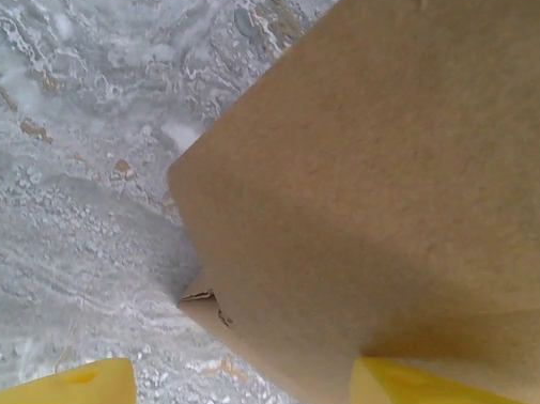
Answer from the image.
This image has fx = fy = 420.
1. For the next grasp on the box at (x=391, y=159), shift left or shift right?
Right
